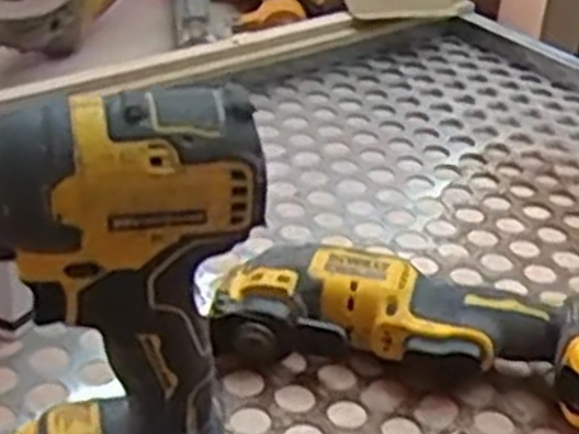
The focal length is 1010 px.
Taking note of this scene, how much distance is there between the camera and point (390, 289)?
0.64 m

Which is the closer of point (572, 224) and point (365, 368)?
point (365, 368)

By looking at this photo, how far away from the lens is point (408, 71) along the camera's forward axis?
41.81 inches

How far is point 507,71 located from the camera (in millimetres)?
1082

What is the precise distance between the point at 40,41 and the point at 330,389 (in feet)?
1.83

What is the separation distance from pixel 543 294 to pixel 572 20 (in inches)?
46.25

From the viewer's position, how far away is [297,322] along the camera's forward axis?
638mm

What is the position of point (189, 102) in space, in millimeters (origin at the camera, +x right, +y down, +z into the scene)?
(-39, -45, 397)

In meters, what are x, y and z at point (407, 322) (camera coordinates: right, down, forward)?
(0.074, 0.066, 0.629)

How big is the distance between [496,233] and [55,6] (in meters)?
0.49

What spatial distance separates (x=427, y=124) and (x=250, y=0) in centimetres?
30.1

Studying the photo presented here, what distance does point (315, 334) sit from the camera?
2.093 feet

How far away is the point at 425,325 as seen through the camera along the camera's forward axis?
0.63 meters

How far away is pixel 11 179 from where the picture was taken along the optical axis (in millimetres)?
385

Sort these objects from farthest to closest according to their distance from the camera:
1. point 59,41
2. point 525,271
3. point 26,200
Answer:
point 59,41, point 525,271, point 26,200

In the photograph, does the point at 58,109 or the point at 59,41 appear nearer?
the point at 58,109

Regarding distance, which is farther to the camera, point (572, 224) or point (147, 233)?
point (572, 224)

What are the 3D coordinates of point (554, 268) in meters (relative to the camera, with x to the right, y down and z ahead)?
(0.203, 0.039, 0.766)

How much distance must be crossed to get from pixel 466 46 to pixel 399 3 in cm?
9.4

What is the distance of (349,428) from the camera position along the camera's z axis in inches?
23.79

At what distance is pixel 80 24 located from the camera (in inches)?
42.04

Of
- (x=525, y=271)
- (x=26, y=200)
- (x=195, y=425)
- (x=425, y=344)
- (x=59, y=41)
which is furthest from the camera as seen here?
(x=59, y=41)

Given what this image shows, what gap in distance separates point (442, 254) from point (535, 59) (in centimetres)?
42.5
